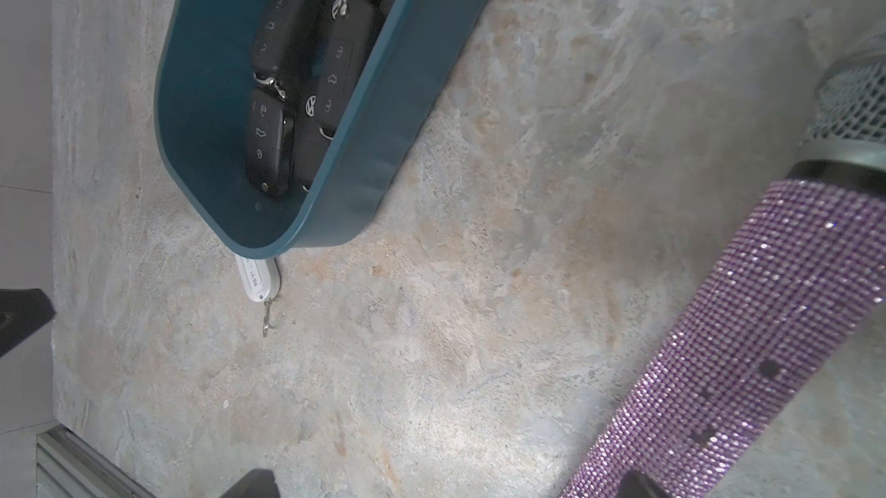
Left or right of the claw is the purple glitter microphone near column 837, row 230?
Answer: Should be right.
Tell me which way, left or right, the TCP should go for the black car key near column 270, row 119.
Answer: left
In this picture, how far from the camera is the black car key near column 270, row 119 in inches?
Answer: The depth is 9.7 in.
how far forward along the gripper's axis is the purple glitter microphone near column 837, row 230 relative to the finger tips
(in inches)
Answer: About 1.5 in.
